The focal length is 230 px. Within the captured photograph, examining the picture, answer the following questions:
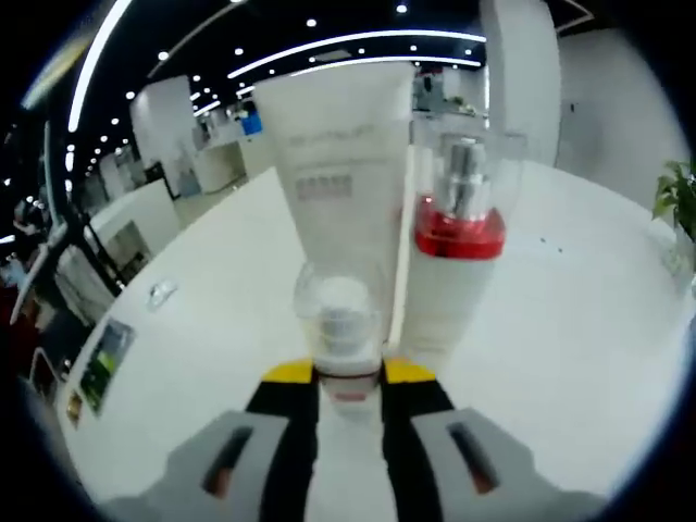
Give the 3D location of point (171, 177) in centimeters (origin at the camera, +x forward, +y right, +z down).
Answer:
(294.8, -319.2, -145.1)

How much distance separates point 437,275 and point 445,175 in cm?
3.8

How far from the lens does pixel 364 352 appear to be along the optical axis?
3.34 inches

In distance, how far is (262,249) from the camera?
31.0 centimetres

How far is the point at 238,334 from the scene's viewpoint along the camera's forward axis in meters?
0.199

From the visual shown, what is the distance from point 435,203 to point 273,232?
0.307m

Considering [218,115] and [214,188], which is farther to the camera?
[218,115]

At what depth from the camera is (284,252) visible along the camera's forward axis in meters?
0.297

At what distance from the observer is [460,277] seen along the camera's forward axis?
8.2cm

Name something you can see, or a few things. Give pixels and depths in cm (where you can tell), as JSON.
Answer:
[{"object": "tube", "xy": [343, 185], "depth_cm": 8.0}, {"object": "small clear-capped bottle", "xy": [340, 325]}]

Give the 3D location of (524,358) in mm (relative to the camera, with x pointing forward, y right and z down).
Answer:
(140, 152, 87)

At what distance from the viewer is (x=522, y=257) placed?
0.234 m

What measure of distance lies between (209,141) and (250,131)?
958 mm

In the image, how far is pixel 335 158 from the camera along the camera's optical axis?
7.5cm

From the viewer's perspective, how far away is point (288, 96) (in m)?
0.064

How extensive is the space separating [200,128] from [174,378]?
3.835 meters

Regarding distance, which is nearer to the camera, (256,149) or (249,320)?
(249,320)

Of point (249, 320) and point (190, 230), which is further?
point (190, 230)
